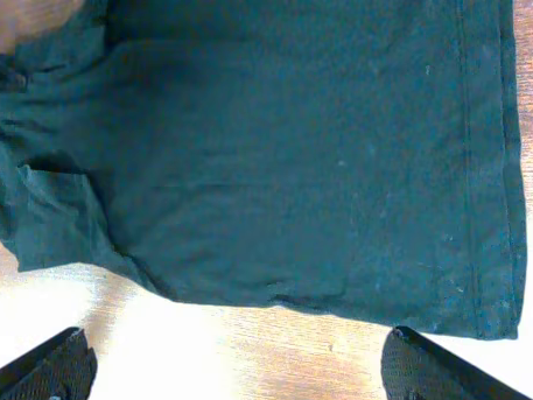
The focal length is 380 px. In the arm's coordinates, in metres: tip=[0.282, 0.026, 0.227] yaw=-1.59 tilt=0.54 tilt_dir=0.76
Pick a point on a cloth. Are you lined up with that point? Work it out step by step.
Cloth: pixel (253, 149)
Spot straight below the gripper: (349, 237)
Gap right in the image ≈ -0.084 m
Gap up in the image ≈ 0.074 m
Image right, in the arm's axes = (cos(yaw), sin(yaw)) = (cos(-1.59), sin(-1.59)) = (-0.019, -1.000)
Image up, in the arm's axes = (-sin(yaw), cos(yaw)) = (1.000, -0.019)
Move = gap right * image right + gap up * image up = -0.084 * (-0.019, -1.000) + 0.074 * (1.000, -0.019) = (0.076, 0.083) m
Goal = tip + move = (0.282, 0.026) + (0.076, 0.083) = (0.358, 0.109) m
Length of the move = sqrt(0.076^2 + 0.083^2) = 0.113 m
Lined up (within 0.02 m)? 0.113 >= 0.02, so no
